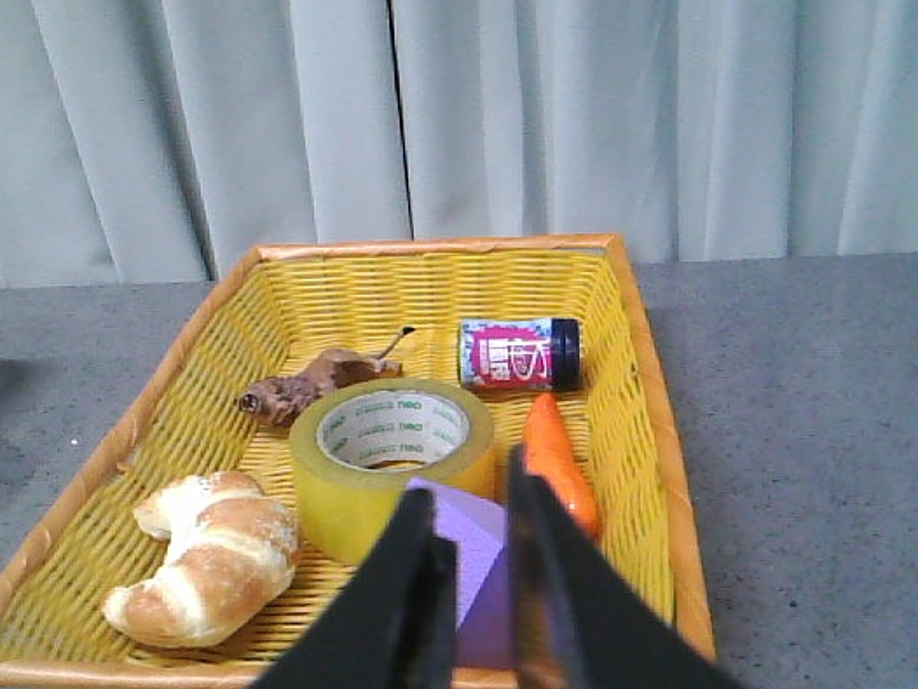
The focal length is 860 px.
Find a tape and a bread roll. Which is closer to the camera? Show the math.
Tape: pixel (386, 431), depth ≈ 50.9 cm
Bread roll: pixel (231, 559), depth ≈ 38.7 cm
Comparison: 38.7 < 50.9
Answer: bread roll
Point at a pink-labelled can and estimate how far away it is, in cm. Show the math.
Location: (503, 353)
Edges: (459, 354), (580, 354)
Size in the image = 580 - 459 = 121 px
Physical size ≈ 7.7 cm
Depth = focal length × physical size / size in the image = 860 × 7.7 / 121 = 54.7 cm
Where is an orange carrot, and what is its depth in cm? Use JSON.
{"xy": [548, 454], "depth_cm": 45.9}
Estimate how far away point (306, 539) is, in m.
0.46
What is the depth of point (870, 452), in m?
0.51
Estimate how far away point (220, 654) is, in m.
0.39
